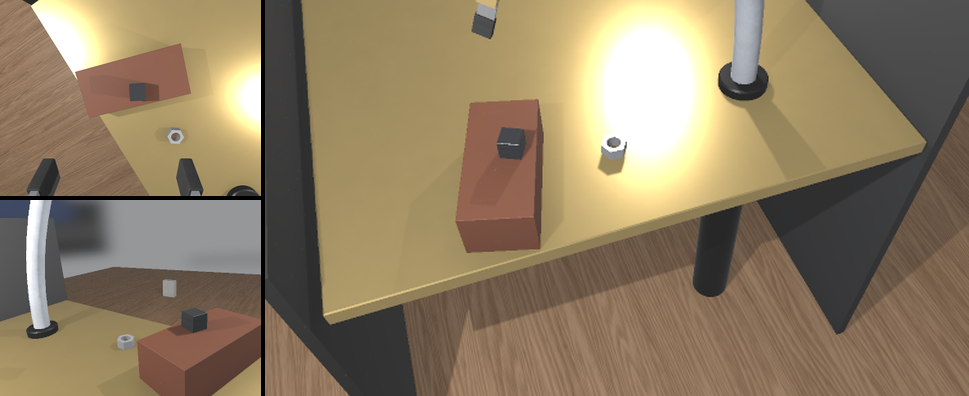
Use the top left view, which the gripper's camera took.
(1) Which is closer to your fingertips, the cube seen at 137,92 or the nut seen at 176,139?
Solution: cube
